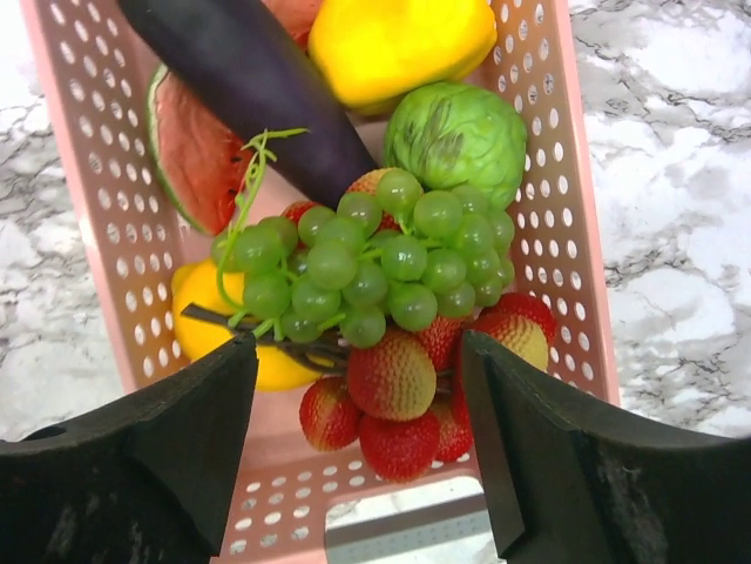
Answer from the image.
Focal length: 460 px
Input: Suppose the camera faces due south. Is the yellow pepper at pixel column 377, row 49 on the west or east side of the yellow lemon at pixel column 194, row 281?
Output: west
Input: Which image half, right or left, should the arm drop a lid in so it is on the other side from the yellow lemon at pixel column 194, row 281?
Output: right
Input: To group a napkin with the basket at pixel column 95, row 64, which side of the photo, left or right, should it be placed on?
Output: left
